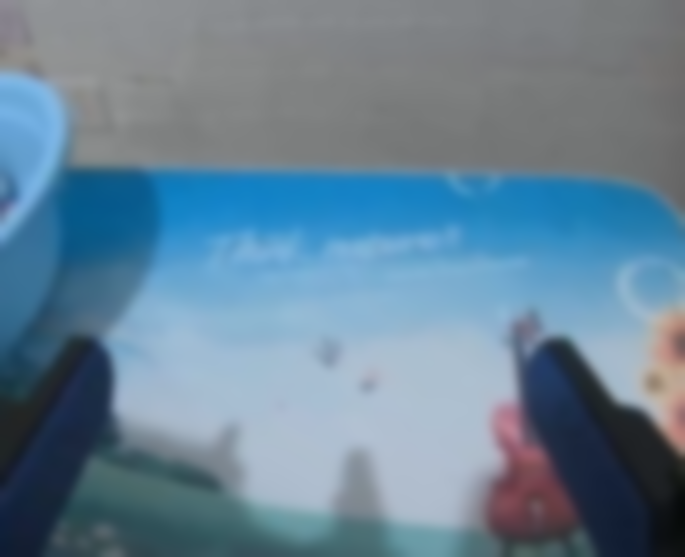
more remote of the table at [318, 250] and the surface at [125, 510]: table at [318, 250]
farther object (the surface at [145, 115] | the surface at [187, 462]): surface at [145, 115]
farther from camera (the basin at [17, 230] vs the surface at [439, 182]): surface at [439, 182]
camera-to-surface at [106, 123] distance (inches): 37
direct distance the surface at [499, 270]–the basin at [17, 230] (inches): 10
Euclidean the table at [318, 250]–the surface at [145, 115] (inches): 26
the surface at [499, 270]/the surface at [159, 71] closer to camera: surface at [499, 270]
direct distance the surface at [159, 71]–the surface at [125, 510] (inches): 29
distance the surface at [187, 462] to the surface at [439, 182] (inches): 10
